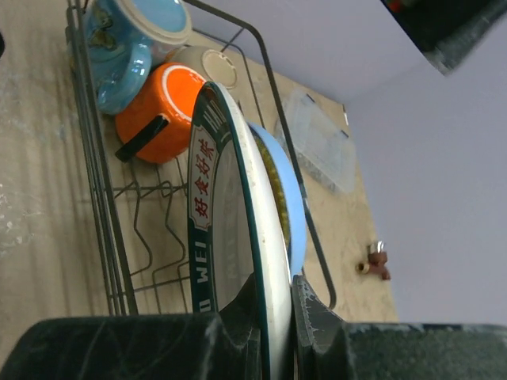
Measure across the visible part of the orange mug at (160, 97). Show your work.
Real size ≈ 11.3 cm
Edge pixels: (144, 160), (170, 62)
Size in the image = √((170 - 144)² + (160 - 62)²) = 101 px
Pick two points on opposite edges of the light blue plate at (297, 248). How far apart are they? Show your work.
Real size ≈ 13.3 cm
Edge pixels: (267, 131), (304, 262)
Size in the image = √((304 - 267)² + (262 - 131)²) = 136 px
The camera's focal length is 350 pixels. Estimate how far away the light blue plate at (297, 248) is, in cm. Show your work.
Distance from the camera = focal length × real size / size in the image = 350 × 13.3 / 136 = 34.2 cm
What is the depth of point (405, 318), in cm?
74.8
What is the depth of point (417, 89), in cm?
79.5
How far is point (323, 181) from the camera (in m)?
0.688
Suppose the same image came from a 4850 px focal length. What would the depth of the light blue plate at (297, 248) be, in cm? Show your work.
Distance from the camera = focal length × real size / size in the image = 4850 × 13.3 / 136 = 474.3 cm
